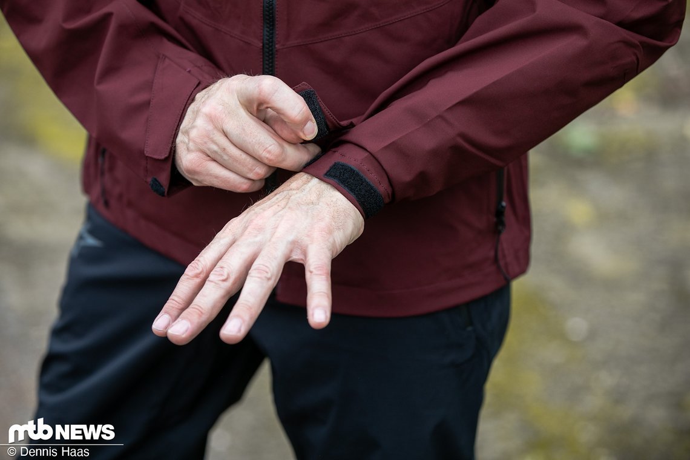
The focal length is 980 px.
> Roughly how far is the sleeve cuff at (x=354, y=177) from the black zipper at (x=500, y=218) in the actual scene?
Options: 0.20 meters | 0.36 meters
0.20 meters
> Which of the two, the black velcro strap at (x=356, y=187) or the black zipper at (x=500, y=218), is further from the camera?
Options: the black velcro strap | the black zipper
the black zipper
